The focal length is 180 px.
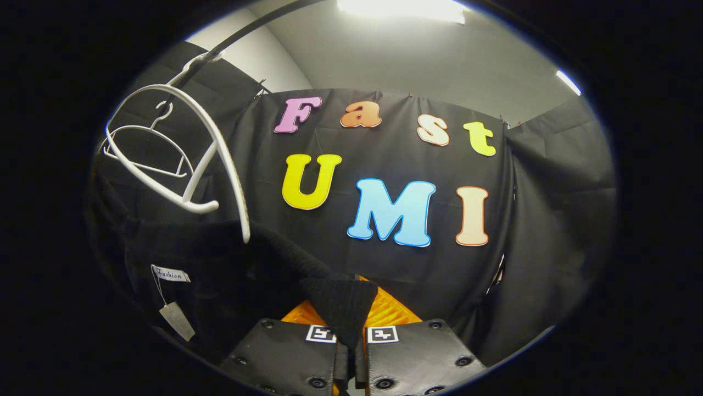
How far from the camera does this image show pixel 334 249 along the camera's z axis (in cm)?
70.6

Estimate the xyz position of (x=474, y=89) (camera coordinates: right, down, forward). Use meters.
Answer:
(1.552, -1.626, 1.386)

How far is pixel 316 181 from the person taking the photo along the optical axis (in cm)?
79.3

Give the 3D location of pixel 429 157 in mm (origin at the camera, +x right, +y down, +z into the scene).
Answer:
(356, -233, 737)

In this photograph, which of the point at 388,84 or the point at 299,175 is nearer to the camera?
the point at 299,175

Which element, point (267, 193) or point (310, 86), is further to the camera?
point (310, 86)

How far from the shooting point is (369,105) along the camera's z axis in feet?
2.861

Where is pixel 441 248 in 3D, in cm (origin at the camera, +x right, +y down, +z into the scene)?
(35.8, 21.3, 62.3)

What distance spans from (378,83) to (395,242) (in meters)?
2.367

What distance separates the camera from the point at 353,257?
2.259 ft

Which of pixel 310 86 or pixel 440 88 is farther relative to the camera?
pixel 310 86

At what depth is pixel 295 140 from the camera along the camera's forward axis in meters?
0.862

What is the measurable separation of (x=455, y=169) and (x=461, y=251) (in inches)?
16.03

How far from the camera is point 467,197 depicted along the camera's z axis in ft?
2.106

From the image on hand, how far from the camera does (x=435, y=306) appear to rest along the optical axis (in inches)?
22.04

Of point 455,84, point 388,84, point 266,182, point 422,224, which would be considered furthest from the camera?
point 388,84

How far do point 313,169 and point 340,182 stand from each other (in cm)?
16.0

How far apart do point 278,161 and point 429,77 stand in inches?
84.49

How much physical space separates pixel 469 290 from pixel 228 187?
4.261ft

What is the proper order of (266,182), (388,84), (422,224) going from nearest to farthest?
1. (422,224)
2. (266,182)
3. (388,84)

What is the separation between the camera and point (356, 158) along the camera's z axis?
2.608 feet

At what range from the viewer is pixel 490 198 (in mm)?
617

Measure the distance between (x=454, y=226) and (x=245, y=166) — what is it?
107.7cm
